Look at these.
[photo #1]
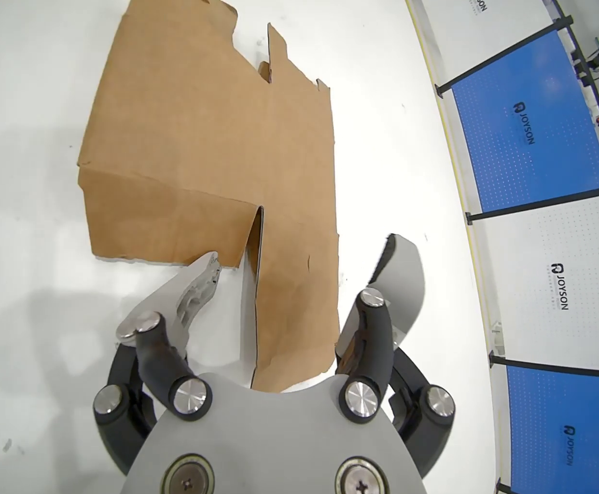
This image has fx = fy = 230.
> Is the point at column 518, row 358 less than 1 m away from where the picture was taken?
nope
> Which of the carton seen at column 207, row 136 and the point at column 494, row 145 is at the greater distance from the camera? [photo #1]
the point at column 494, row 145
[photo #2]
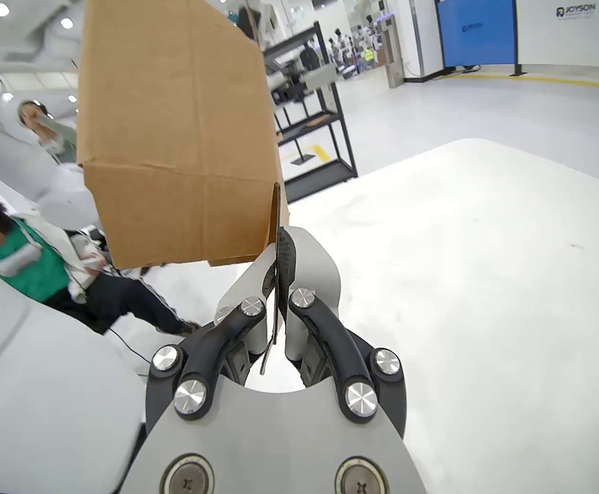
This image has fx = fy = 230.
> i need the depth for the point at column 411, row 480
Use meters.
0.05 m
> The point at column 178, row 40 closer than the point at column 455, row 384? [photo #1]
yep
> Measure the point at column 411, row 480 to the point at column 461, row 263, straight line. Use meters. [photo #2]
0.32 m
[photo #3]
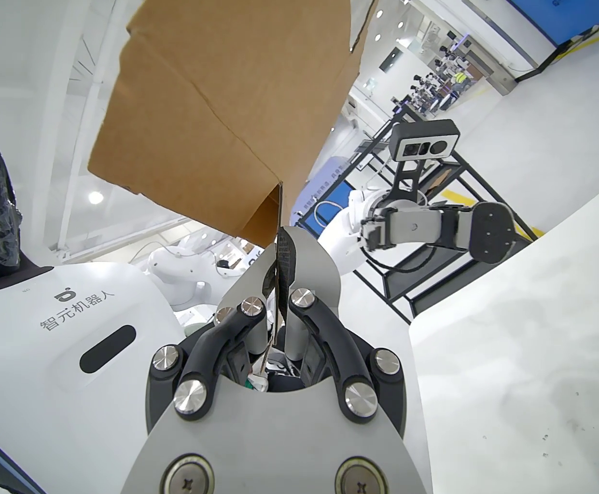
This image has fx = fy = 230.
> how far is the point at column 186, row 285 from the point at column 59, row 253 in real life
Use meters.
5.31 m
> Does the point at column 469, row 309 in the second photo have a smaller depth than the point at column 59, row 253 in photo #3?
yep
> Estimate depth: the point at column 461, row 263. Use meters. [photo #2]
0.31 m
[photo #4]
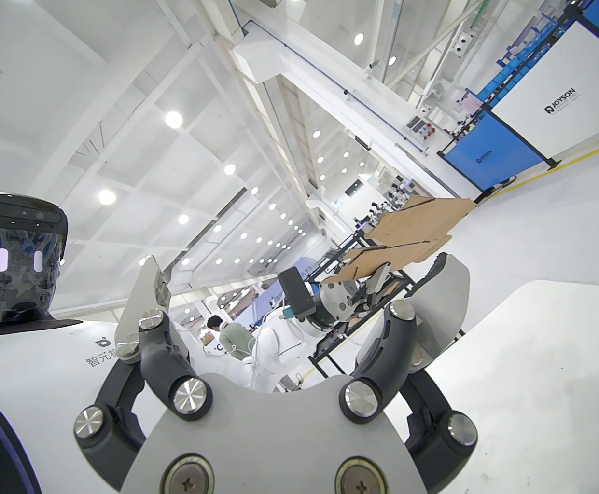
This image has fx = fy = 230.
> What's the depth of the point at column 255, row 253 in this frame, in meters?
7.03 m
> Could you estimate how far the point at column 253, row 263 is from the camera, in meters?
7.04 m
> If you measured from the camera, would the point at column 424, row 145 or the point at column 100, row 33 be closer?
the point at column 100, row 33
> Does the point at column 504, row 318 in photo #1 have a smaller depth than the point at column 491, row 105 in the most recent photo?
yep
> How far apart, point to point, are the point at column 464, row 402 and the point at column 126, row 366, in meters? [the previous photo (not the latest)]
0.50 m
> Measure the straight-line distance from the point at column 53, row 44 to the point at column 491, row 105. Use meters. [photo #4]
5.09 m
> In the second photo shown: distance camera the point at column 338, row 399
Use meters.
0.06 m
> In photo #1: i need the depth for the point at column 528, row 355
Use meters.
2.18 m
